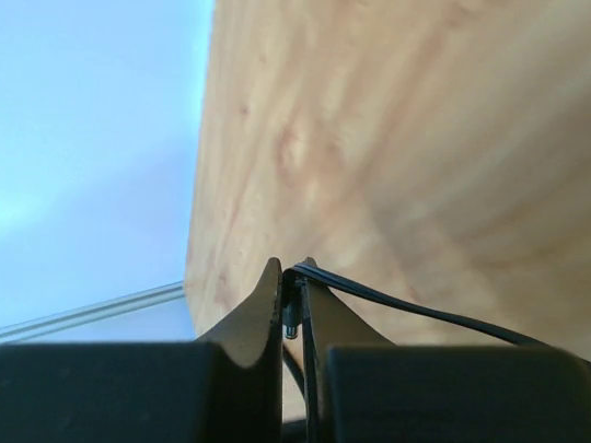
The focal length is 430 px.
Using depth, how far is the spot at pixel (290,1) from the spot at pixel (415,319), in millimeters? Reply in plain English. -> The distance separating the spot at pixel (290,1) and the spot at pixel (415,319) is roughly 162 millimetres.
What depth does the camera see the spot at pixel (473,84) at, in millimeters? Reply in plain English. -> The spot at pixel (473,84) sits 120 millimetres from the camera.
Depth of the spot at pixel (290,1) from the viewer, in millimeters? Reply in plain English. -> The spot at pixel (290,1) appears at a camera distance of 208 millimetres.
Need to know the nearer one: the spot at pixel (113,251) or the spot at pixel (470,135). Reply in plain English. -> In this photo, of the spot at pixel (113,251) and the spot at pixel (470,135), the one closer to the camera is the spot at pixel (470,135).
